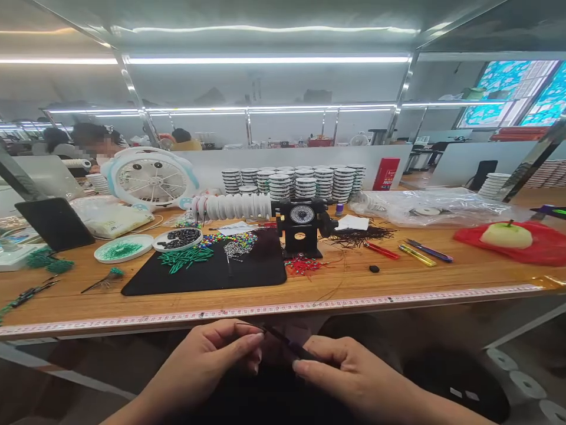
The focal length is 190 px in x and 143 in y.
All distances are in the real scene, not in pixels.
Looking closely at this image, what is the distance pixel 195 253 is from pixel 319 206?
12.57 inches

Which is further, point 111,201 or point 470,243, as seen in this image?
point 111,201

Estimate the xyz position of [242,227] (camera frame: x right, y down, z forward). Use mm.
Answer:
(-126, 62, 567)

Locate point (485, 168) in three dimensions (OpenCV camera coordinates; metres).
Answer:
(0.916, -0.261, 0.854)

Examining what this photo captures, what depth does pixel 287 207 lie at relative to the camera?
385 millimetres

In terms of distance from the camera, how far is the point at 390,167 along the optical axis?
2.440ft

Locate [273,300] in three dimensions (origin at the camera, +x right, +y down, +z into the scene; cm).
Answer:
(-1.6, 19.8, 32.0)

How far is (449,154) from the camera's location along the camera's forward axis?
0.881m

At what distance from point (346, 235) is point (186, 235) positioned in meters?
0.440

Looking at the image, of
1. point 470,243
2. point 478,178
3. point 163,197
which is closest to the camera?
point 470,243

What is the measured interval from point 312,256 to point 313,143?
304.7 centimetres

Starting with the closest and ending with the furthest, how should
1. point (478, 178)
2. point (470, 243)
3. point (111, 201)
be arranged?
1. point (470, 243)
2. point (111, 201)
3. point (478, 178)

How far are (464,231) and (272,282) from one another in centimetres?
54.7

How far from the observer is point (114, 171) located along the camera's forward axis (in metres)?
0.546

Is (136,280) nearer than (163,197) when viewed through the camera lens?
Yes

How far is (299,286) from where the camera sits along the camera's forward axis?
0.346 metres

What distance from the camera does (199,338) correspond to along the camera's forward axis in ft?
0.676

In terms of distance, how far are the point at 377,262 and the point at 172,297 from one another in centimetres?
41.1

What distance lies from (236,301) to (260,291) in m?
0.044

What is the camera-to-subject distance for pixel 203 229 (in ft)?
1.762

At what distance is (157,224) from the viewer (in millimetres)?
587

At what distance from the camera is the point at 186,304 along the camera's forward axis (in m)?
0.312
